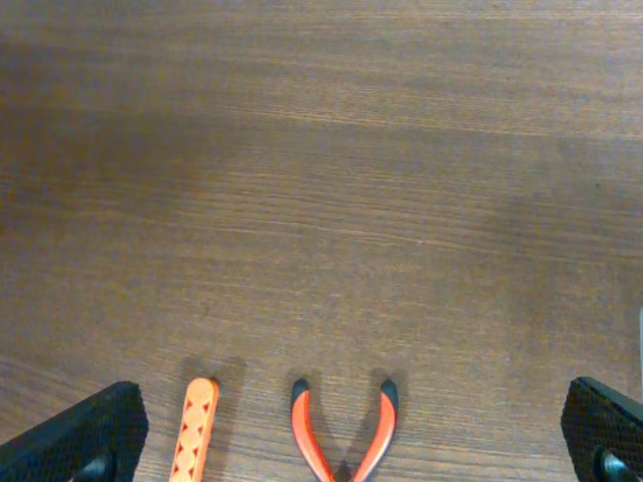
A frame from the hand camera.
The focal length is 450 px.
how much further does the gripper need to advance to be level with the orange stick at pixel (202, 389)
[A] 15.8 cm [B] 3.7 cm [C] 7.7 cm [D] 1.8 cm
[A] 15.8 cm
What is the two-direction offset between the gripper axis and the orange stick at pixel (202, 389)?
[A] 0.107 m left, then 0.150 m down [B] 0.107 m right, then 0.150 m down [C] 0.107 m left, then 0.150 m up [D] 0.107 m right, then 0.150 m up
[A] 0.107 m left, then 0.150 m down
